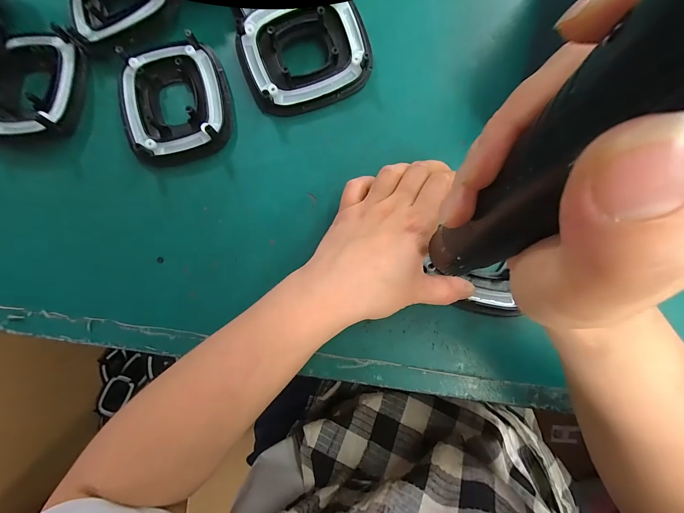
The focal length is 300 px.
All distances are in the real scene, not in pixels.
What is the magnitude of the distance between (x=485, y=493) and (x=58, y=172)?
464mm

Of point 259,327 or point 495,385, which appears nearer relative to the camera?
point 259,327

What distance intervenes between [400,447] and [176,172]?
1.174 feet

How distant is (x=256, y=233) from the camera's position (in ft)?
0.84

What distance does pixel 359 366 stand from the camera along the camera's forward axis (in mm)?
241

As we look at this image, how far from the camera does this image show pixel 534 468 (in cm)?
34.8

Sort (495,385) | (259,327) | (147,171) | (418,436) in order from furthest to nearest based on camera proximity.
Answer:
(418,436)
(147,171)
(495,385)
(259,327)

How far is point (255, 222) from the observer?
0.26 m

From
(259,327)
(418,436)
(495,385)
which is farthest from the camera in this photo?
(418,436)

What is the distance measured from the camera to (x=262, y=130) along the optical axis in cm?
26.6

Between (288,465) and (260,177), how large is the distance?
0.970 ft

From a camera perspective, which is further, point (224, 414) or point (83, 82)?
point (83, 82)

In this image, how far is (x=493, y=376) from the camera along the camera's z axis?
0.24 meters

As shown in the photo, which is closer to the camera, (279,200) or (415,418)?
(279,200)

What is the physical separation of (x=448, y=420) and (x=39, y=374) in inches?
39.96

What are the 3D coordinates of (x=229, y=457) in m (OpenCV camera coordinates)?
(-0.200, 0.358, 0.529)

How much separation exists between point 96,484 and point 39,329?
0.15 metres

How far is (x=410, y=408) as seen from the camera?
13.69 inches

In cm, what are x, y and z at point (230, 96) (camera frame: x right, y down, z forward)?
(-10.0, -14.4, 26.7)

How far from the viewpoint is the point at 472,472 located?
273mm

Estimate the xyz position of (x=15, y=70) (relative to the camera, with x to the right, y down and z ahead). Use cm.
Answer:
(-30.2, -17.2, 27.5)

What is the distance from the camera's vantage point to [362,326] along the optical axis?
0.24 metres

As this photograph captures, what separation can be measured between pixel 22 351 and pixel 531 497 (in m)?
1.06
